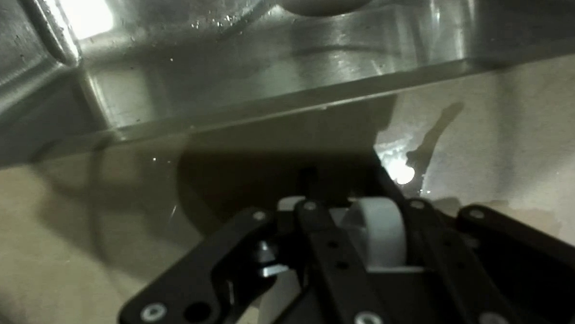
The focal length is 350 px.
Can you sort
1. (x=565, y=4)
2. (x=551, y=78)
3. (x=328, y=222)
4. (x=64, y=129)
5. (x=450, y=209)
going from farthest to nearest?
(x=64, y=129), (x=565, y=4), (x=450, y=209), (x=551, y=78), (x=328, y=222)

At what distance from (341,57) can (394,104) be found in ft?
0.551

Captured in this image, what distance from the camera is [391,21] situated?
0.991 ft

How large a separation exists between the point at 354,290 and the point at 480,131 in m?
0.119

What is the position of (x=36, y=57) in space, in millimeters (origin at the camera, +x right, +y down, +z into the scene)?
(-199, -83, 277)

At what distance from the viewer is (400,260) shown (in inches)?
4.87

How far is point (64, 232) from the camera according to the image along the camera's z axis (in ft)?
0.593

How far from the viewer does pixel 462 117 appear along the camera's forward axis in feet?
0.524

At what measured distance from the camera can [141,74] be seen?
30.7cm

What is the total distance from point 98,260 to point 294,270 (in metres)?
0.125

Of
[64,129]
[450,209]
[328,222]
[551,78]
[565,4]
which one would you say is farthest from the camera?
[64,129]

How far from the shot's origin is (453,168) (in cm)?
17.4

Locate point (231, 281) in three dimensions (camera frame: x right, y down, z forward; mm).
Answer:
(-17, 36, 108)

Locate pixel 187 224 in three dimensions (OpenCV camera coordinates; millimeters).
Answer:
(-52, 32, 182)

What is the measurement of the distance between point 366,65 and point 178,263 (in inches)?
10.39

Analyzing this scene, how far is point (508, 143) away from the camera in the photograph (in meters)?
0.168

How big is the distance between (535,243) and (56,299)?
238mm

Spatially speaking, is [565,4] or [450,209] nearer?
[450,209]

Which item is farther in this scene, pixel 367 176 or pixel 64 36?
pixel 64 36

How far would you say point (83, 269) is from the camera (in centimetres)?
19.4

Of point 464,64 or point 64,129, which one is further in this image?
point 64,129

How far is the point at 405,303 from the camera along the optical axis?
0.284 feet
